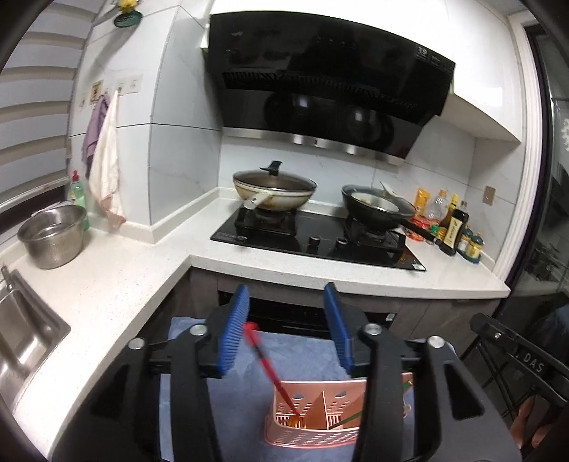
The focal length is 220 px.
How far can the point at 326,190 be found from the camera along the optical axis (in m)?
1.08

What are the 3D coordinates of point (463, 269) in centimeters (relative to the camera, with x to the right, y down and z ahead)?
(78.5, 17.3, 71.6)

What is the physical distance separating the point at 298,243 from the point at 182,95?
645 millimetres

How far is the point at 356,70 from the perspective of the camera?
56.5 centimetres

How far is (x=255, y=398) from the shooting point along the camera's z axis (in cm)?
29.2

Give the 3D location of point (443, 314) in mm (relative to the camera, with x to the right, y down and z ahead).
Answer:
(602, 319, 627)

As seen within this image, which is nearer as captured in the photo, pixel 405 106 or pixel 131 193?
pixel 131 193

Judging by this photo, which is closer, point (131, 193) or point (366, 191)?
point (131, 193)

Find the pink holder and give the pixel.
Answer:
(312, 435)

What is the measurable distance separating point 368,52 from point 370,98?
0.724ft

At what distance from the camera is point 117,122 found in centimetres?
45.3

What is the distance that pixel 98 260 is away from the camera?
44.4cm

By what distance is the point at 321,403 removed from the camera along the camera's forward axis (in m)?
0.22

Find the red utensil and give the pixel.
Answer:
(270, 370)

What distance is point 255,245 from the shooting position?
2.253ft

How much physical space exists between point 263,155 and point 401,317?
94.3cm

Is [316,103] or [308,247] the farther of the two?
[316,103]

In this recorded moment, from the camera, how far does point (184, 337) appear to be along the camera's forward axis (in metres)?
0.07

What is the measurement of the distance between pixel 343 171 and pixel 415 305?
710 millimetres
